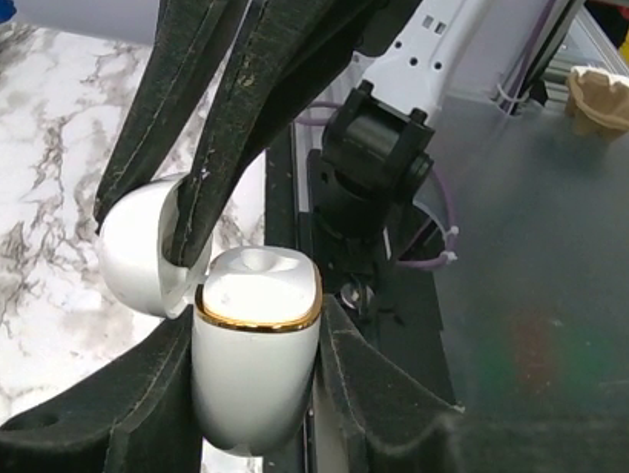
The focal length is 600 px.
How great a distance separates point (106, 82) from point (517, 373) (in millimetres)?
504

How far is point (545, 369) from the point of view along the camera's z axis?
534 mm

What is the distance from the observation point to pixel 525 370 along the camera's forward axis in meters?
0.53

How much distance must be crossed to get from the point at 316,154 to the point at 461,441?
1.989 ft

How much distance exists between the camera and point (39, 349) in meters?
0.42

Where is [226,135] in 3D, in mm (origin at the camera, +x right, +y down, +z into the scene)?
(-16, -18, 110)

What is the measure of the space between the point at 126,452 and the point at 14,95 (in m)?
0.62

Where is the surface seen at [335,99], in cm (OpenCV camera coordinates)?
(2.3, -15.8, 69.2)

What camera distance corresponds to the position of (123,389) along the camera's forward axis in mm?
87

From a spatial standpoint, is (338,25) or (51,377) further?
(51,377)

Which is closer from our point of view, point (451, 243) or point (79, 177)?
point (79, 177)

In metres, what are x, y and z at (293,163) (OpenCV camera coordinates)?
(-0.022, -0.076, 0.631)

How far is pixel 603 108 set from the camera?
2.708 ft

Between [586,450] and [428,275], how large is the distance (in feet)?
1.79

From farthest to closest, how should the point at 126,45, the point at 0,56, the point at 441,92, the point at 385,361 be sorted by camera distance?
the point at 126,45 → the point at 0,56 → the point at 441,92 → the point at 385,361

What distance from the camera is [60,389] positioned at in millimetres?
407

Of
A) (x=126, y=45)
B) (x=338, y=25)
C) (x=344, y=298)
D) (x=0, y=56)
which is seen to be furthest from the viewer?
(x=126, y=45)

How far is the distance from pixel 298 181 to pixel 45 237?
24.9 cm

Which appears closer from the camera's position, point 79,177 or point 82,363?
point 82,363

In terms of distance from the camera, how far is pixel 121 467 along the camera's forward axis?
61 millimetres

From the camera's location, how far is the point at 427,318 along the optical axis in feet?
1.76

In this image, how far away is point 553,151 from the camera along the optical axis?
2.544 ft

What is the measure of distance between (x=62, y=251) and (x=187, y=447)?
16.66 inches
